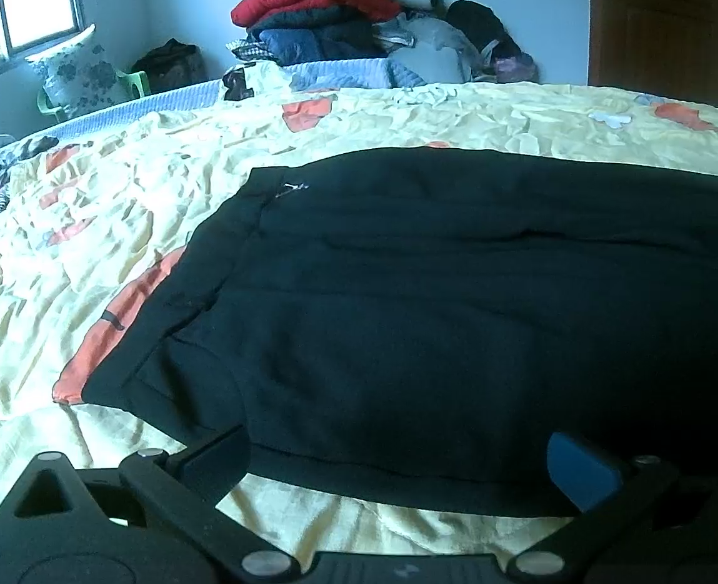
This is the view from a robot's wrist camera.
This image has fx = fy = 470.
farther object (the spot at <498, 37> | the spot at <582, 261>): The spot at <498, 37>
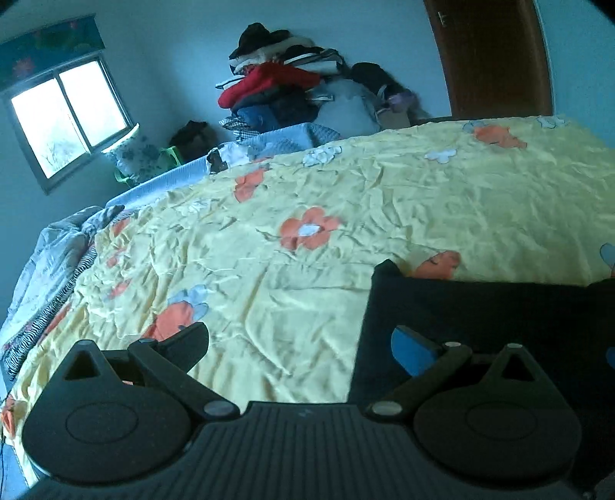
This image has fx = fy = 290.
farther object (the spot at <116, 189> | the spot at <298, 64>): The spot at <116, 189>
